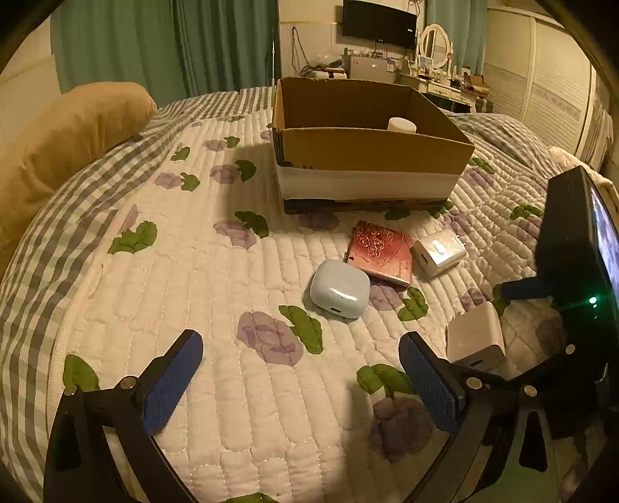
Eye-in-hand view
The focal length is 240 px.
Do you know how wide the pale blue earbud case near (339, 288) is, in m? About 0.05 meters across.
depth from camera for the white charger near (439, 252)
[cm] It's 21 centimeters away.
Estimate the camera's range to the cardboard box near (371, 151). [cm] I'd estimate 20 centimeters.
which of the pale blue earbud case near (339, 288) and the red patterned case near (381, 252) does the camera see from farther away The red patterned case is further away.
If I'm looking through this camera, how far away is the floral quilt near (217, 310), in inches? That's 6 inches.
